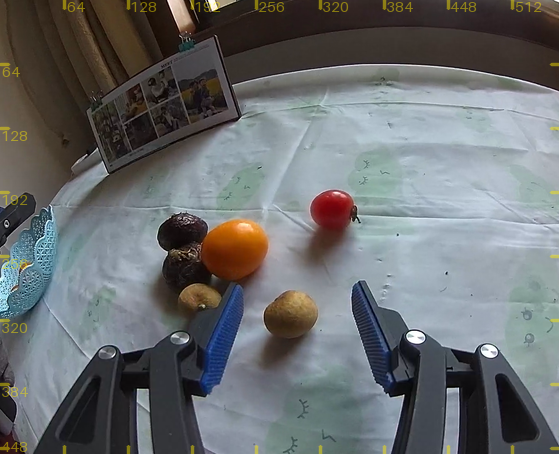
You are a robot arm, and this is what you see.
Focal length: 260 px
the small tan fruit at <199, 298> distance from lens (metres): 0.146
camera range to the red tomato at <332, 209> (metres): 0.164
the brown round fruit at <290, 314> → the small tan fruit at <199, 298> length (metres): 0.058
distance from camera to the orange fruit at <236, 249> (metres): 0.156
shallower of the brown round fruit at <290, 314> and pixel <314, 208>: brown round fruit at <290, 314>
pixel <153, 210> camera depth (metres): 0.271
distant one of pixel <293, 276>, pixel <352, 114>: pixel <352, 114>
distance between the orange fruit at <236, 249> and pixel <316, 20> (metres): 0.667
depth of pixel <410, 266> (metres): 0.139
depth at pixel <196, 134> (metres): 0.385
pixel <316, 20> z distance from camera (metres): 0.515
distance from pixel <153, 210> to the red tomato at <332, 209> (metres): 0.208
